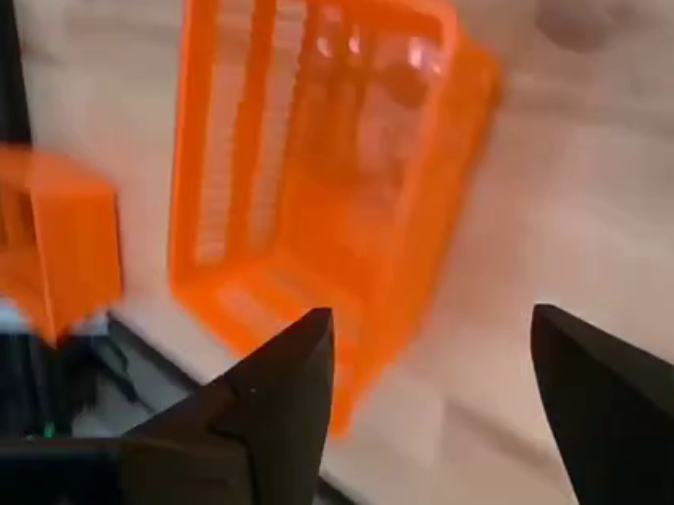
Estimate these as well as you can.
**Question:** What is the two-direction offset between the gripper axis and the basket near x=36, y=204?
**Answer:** left: 24.4 centimeters; down: 4.3 centimeters

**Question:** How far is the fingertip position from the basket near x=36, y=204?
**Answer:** about 34.2 centimeters

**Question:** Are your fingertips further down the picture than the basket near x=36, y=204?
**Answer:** yes

